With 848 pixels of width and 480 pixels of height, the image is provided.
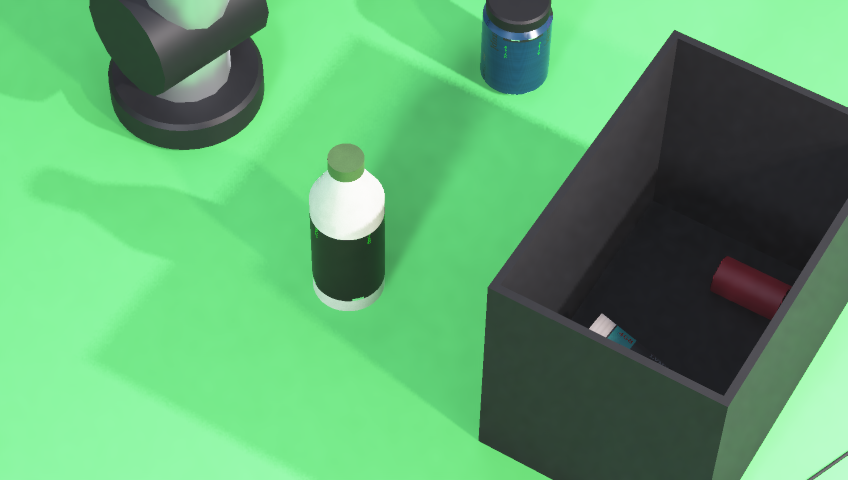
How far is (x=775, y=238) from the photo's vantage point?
77.74 inches

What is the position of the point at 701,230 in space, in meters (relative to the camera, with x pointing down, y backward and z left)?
(-0.008, -2.012, -0.243)

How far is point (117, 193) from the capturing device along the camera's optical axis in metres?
2.032

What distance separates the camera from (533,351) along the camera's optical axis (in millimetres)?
1738

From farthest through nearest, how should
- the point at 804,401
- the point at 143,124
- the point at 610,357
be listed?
the point at 143,124 → the point at 804,401 → the point at 610,357

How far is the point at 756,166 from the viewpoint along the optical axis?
1918mm

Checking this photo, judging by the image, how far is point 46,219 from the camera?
201.4cm

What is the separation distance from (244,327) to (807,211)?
48.5 centimetres

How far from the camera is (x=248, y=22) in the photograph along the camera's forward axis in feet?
6.562

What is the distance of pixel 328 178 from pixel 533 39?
285 millimetres

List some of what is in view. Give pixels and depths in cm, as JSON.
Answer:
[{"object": "bottle", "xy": [347, 232], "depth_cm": 186.9}]

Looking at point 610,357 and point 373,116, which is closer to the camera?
point 610,357

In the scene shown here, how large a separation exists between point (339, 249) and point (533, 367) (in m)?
0.222

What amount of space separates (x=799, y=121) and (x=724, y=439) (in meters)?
0.296

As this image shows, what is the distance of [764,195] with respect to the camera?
1.940 metres

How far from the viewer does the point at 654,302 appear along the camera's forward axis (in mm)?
1966

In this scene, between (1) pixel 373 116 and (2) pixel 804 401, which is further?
(1) pixel 373 116

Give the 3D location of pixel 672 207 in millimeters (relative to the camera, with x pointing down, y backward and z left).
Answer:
(-29, -2022, -219)
